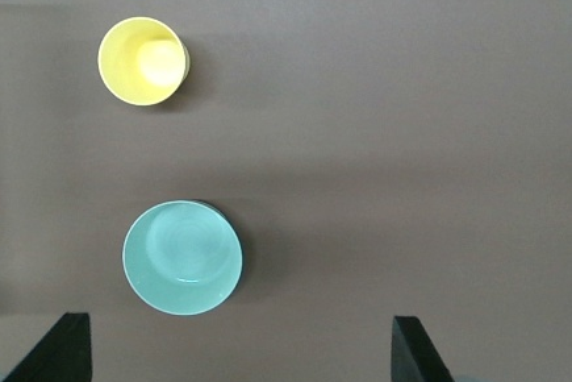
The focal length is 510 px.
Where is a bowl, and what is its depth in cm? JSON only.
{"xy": [182, 258], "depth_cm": 55.6}
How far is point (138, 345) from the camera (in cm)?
57.7
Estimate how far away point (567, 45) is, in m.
0.519
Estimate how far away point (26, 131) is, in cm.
53.7
